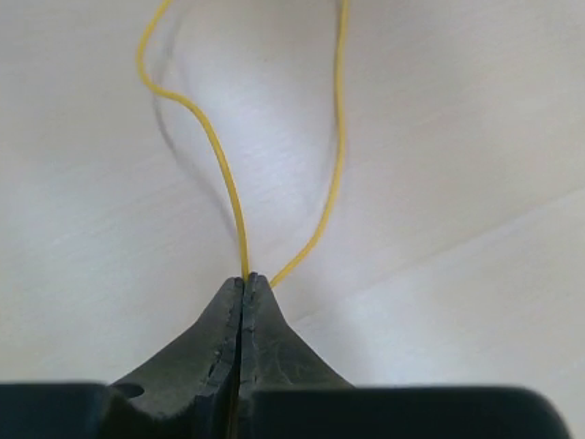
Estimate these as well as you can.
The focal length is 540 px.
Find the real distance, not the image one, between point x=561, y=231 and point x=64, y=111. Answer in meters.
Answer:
0.192 meters
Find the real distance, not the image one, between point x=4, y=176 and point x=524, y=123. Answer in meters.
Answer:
0.197 meters
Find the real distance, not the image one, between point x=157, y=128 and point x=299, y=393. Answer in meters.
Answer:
0.181 meters
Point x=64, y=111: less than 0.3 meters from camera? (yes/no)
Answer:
yes
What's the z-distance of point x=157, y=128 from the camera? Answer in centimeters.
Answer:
20.1 centimeters
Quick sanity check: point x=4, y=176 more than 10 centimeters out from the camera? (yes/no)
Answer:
yes
